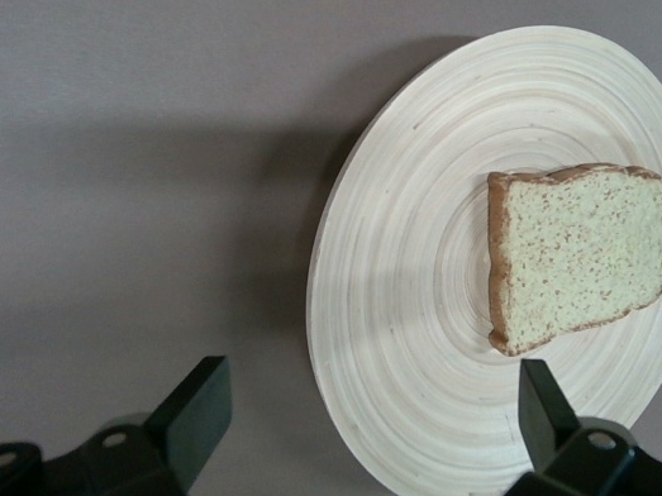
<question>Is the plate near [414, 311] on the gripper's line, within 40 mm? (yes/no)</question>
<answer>yes</answer>
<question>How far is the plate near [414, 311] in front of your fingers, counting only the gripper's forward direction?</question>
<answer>roughly 5.0 in</answer>
